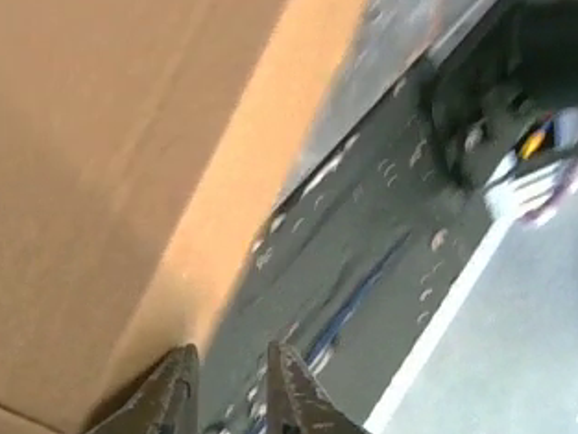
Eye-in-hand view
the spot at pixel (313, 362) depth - 30.5 centimeters
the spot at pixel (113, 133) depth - 13.4 centimeters
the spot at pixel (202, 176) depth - 13.3 centimeters
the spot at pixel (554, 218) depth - 50.0 centimeters
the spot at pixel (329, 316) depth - 31.5 centimeters
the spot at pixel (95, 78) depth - 13.8 centimeters
